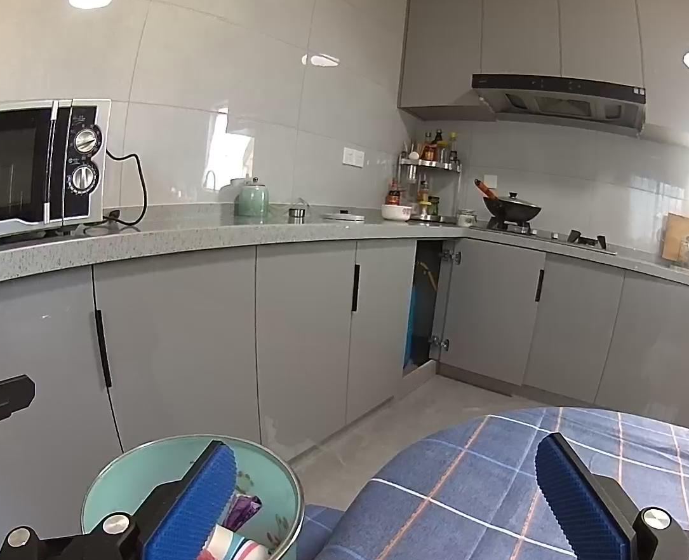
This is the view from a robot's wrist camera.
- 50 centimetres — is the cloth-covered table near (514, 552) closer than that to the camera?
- yep
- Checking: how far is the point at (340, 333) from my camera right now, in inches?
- approximately 48.7 inches
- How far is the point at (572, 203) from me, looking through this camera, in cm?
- approximately 198.7 centimetres
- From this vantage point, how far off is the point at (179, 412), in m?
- approximately 0.788 metres
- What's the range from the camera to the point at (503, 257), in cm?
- approximately 174.6 centimetres
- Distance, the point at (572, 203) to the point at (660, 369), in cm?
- approximately 109.0 centimetres
